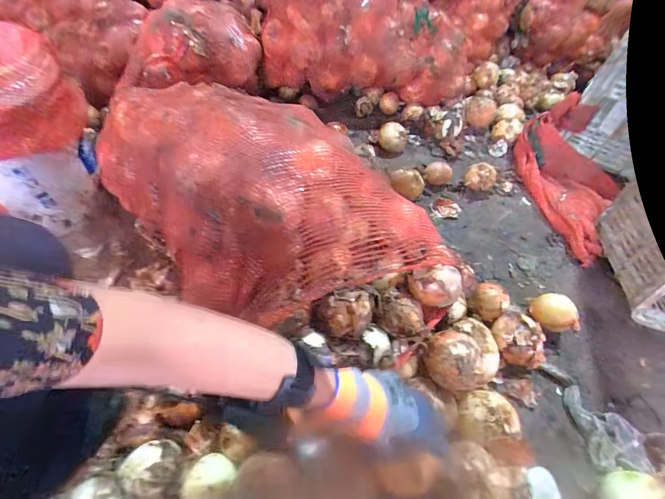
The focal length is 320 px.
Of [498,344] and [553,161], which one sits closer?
[498,344]

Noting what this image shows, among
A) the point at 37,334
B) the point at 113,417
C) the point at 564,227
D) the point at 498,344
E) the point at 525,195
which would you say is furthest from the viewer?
the point at 525,195

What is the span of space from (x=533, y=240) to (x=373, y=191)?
1.706 ft

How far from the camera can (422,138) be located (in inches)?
39.98

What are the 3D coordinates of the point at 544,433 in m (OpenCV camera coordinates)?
(0.349, 0.302, 0.525)

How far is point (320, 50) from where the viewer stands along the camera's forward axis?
96.5cm

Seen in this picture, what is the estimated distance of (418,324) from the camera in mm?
507

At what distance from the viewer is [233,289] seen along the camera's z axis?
0.460 m

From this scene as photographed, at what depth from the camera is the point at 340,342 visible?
47.6cm

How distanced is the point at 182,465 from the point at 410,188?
670 millimetres

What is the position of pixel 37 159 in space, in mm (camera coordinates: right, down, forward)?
(-535, -163, 577)

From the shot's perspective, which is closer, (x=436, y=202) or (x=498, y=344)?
(x=498, y=344)

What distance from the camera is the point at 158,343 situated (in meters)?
0.208

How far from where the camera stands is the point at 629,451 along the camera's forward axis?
1.609ft

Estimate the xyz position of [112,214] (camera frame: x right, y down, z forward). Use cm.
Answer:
(-50.7, -8.1, 73.3)

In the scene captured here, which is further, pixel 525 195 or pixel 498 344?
pixel 525 195

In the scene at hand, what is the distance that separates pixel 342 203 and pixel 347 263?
90mm

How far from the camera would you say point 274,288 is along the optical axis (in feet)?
1.529

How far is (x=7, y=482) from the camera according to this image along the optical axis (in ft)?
1.372

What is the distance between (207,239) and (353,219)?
0.210 m

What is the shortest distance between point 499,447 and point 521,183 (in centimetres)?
74.2

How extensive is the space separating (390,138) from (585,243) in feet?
1.867

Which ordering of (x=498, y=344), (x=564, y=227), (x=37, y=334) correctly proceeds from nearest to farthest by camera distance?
(x=37, y=334), (x=498, y=344), (x=564, y=227)
